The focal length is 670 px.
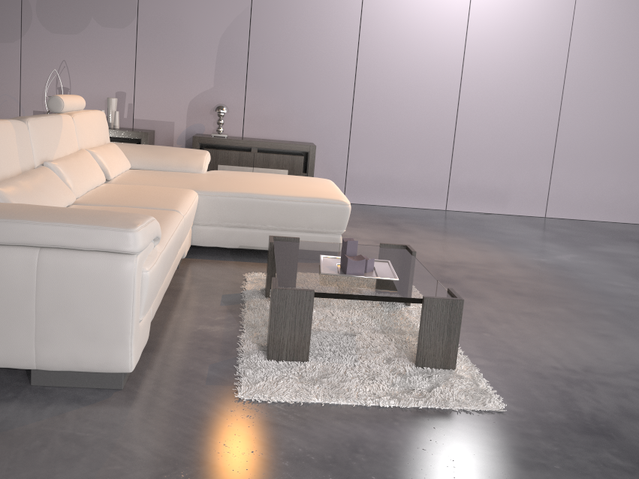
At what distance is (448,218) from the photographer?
235 inches

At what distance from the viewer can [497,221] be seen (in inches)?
238

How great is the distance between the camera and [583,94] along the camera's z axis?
6319 millimetres

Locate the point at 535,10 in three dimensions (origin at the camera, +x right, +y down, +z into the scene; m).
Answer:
(2.01, -2.13, 6.11)

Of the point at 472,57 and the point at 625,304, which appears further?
the point at 472,57

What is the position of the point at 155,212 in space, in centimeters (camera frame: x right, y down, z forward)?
(-73, -12, 293)

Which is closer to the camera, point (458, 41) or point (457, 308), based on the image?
point (457, 308)

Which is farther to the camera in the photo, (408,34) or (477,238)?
(408,34)

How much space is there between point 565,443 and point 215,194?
237cm

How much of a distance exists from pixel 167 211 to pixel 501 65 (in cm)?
426

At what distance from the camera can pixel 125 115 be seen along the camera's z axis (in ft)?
19.6

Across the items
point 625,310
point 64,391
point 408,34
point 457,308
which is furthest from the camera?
point 408,34

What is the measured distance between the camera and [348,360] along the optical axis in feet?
8.19

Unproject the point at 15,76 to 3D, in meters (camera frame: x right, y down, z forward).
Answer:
(-2.71, -1.45, 5.83)

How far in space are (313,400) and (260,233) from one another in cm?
183

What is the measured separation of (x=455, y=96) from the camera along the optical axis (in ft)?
20.4

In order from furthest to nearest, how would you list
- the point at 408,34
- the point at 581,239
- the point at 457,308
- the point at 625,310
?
the point at 408,34, the point at 581,239, the point at 625,310, the point at 457,308

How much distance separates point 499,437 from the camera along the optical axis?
2.05m

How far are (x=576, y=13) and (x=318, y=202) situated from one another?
383 cm

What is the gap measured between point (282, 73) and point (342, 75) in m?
0.56

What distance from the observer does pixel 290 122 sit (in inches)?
241

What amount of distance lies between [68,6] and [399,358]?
15.7 feet

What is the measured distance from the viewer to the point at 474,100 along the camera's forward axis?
20.5 feet
